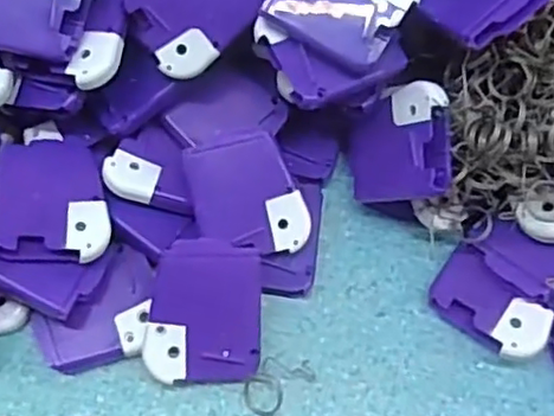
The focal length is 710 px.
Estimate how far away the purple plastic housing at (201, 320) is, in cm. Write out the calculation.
Edge pixels: (201, 238), (201, 383)
Real size ≈ 6.6 cm
Size in the image = 383 - 238 = 145 px
Distance = focal length · real size / size in the image = 710 · 6.6 / 145 = 32.3 cm
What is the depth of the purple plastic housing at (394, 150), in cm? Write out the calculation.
Edge pixels: (408, 82), (408, 201)
Real size ≈ 5.7 cm
Size in the image = 201 - 82 = 119 px
Distance = focal length · real size / size in the image = 710 · 5.7 / 119 = 34.0 cm
